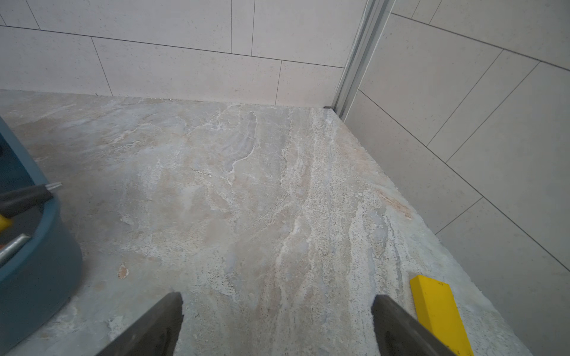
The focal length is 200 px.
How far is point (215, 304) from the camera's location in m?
0.16

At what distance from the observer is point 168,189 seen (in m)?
0.23

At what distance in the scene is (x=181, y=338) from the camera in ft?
0.47

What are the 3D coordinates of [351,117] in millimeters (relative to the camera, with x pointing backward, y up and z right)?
(-446, 148, 169)

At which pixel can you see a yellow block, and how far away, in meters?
[437,308], 0.176 meters

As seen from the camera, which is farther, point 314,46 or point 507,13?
point 314,46

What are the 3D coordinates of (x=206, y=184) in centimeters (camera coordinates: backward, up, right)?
(-24.7, 0.4, -8.6)

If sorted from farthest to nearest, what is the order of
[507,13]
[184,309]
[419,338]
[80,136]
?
[80,136], [507,13], [184,309], [419,338]

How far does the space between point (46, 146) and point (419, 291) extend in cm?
44.8

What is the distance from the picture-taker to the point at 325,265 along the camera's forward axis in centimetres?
19.9

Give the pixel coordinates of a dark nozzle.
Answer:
(28, 197)

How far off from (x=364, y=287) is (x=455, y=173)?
20.6 centimetres

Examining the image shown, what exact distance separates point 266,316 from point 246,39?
0.40 metres

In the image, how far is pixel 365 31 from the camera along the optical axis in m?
0.38

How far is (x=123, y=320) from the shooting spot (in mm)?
147

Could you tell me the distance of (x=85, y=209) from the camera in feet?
0.66

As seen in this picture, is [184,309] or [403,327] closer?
[403,327]

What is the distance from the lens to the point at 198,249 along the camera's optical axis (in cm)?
19.1

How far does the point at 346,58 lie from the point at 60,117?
50.2 centimetres
